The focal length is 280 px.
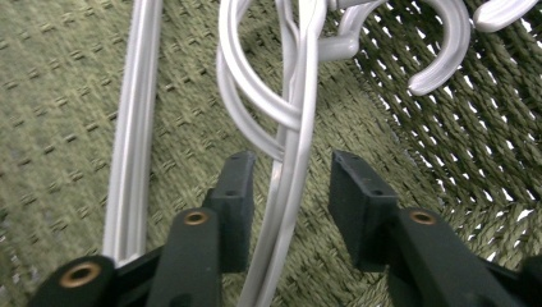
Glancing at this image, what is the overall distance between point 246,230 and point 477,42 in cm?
15.3

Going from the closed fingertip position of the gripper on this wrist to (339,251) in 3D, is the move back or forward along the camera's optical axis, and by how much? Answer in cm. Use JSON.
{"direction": "forward", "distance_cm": 7.1}

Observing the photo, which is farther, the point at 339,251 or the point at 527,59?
the point at 339,251

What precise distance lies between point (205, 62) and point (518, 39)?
0.571ft

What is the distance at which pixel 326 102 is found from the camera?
0.681 feet

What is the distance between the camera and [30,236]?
15.0 cm

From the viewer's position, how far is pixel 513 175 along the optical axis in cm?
16.0

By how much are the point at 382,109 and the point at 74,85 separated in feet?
0.695

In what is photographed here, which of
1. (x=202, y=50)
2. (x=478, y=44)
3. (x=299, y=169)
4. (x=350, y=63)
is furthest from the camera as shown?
(x=350, y=63)

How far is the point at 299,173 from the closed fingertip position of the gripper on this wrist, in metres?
0.005

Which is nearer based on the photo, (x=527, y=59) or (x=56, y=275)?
(x=56, y=275)

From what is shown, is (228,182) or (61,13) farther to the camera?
(61,13)

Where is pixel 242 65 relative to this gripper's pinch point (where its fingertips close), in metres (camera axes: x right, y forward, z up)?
(-0.022, 0.008, 0.046)

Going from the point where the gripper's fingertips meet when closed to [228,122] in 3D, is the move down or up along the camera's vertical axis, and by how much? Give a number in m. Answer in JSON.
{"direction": "up", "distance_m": 0.029}

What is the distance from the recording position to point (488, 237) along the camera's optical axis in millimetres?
162

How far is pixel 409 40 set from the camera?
0.171m

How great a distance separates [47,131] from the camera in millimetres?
163

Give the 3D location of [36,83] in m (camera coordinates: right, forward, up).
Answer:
(-0.142, 0.167, 0.042)

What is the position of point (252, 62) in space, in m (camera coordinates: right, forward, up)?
(-0.014, 0.201, 0.066)

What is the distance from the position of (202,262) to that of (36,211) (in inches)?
6.04

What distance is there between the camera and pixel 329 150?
7.87 inches

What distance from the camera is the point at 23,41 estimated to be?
0.170 m

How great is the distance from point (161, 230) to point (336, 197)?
0.114 m

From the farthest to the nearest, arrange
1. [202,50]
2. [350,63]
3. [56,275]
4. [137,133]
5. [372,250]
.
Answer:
[350,63] → [202,50] → [137,133] → [372,250] → [56,275]

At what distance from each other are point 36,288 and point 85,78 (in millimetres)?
122

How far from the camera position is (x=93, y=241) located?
0.157 meters

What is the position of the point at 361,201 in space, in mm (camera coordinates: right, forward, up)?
(26, 79, -14)
